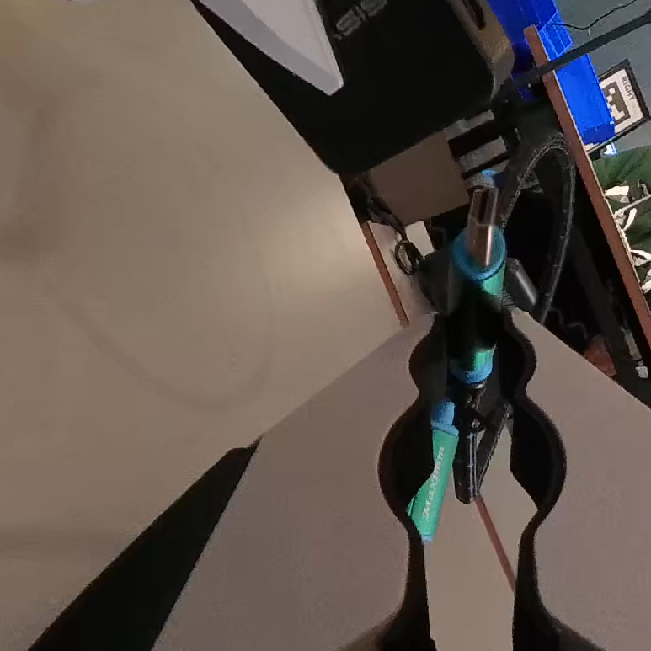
* **the spot at pixel (377, 381) range from camera:** 11.1 cm
* **farther from viewpoint the spot at pixel (649, 176) vs the spot at pixel (485, 520):** The spot at pixel (649, 176)
* **the spot at pixel (612, 480) z-depth:** 8.2 cm
